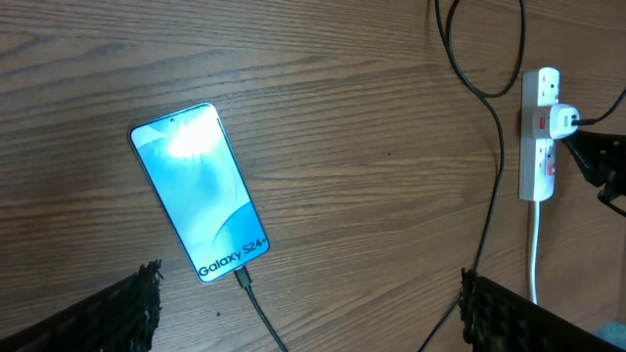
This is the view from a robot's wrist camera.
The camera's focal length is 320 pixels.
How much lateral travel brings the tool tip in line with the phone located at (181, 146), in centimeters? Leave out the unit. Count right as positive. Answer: -11.6
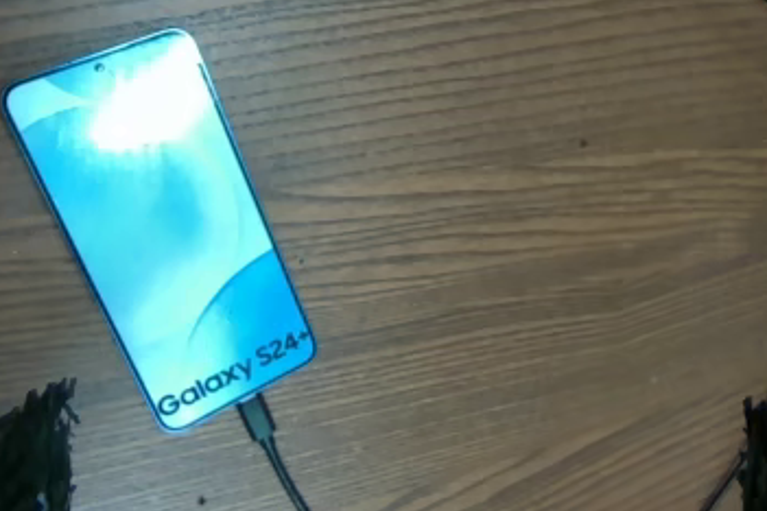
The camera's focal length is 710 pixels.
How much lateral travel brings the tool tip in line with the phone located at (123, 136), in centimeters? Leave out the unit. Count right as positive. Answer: -11.5
